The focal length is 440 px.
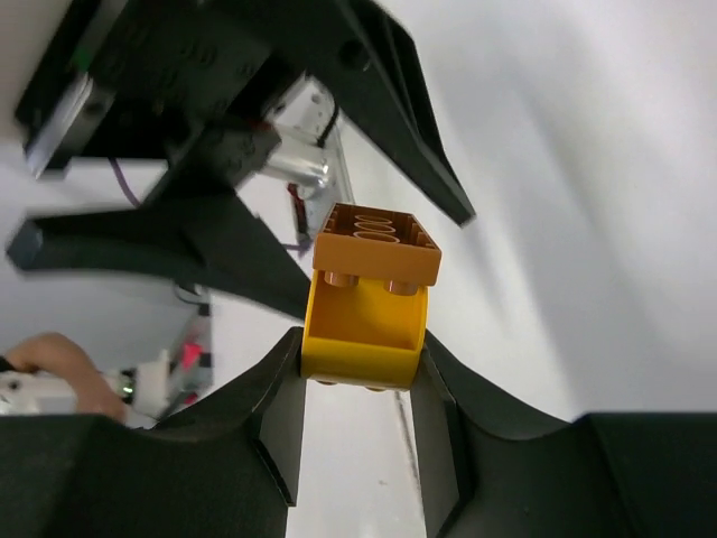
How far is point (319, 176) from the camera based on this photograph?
1.767 feet

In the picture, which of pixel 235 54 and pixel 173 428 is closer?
pixel 173 428

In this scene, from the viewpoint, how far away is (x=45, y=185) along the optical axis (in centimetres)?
99.8

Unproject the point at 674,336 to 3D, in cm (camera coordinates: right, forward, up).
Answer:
(15.7, 22.2, -3.2)

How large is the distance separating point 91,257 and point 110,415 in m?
1.014

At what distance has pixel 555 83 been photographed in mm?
299

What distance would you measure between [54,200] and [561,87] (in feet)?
3.760

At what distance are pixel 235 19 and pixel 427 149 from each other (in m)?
0.073

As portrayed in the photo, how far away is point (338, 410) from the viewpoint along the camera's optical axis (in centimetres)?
46.3

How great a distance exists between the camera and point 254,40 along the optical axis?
0.434 feet

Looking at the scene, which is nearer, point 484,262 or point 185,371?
point 484,262

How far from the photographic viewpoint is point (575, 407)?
0.853ft

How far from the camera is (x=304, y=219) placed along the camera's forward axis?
57.6 cm

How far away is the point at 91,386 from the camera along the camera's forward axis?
96.3 centimetres

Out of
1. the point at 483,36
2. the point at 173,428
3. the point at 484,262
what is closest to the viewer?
the point at 173,428

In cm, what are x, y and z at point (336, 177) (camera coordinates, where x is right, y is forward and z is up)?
(-3.6, 52.4, 11.5)

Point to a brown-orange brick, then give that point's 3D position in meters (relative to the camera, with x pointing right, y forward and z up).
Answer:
[375,241], at (0.002, 0.108, 0.008)

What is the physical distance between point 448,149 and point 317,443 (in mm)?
340
